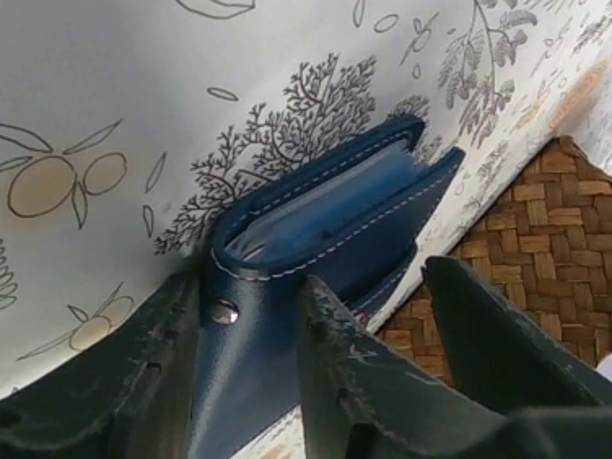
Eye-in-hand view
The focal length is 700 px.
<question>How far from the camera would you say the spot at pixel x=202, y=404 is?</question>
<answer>around 168 millimeters</answer>
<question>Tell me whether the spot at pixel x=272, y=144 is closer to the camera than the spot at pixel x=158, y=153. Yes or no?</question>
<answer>no</answer>
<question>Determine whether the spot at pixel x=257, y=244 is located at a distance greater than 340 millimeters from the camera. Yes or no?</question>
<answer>no</answer>
